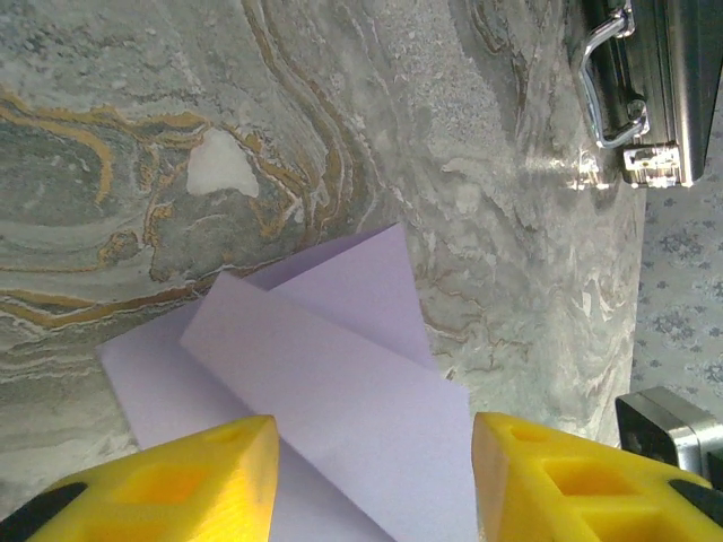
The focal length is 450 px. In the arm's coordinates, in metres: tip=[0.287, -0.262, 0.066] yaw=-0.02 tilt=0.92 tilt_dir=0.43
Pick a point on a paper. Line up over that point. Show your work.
Paper: at (172, 398)
Where the gripper would land: (236, 384)
Gap right in the picture ≈ -0.018 m
Gap up in the picture ≈ 0.001 m
Picture right, in the arm's axes = (cos(yaw), sin(yaw)) = (cos(-0.02), sin(-0.02)) = (1.000, -0.020)
Picture up, in the arm's axes = (-sin(yaw), cos(yaw)) = (0.020, 1.000)
Move = gap right · picture right + gap up · picture up = -0.018 · (1.000, -0.020) + 0.001 · (0.020, 1.000) = (-0.018, 0.001) m
Target = tip + move = (0.287, -0.262) + (-0.018, 0.001) = (0.269, -0.261) m
Distance to move = √((-0.018)² + 0.001²) = 0.018 m
Already lined up (within 0.02 m)? 0.018 < 0.02, so yes
